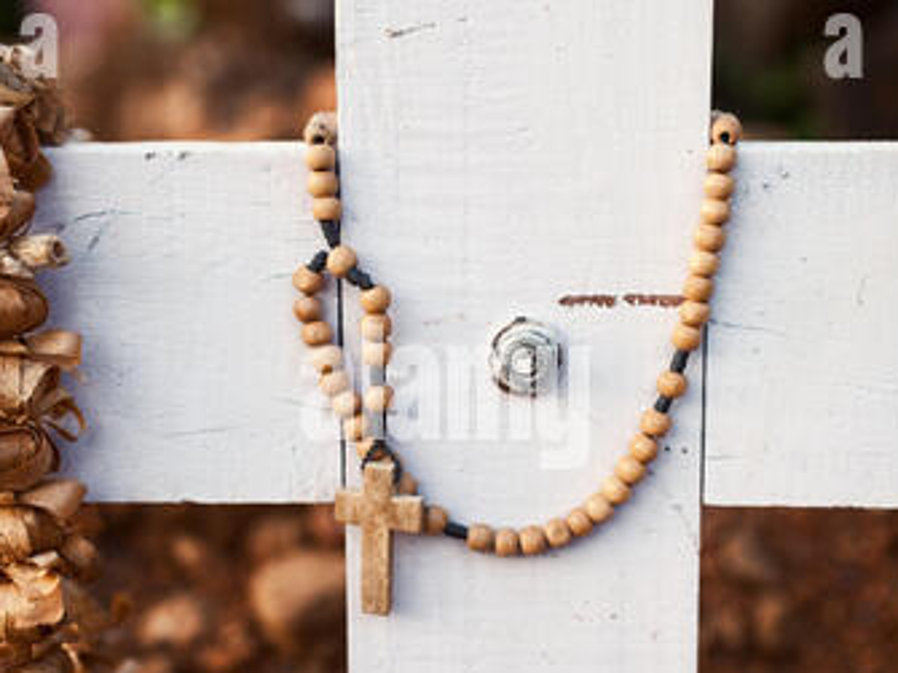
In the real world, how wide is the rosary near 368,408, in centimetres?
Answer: 11.3 centimetres.
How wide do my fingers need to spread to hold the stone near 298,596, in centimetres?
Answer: 4.4 centimetres.
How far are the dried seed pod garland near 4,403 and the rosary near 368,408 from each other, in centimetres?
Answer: 9.6 centimetres.
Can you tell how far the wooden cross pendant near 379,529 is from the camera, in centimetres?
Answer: 57.0 centimetres.
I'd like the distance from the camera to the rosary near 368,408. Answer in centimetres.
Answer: 56.7 centimetres.
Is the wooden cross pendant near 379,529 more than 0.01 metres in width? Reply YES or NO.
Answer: YES.
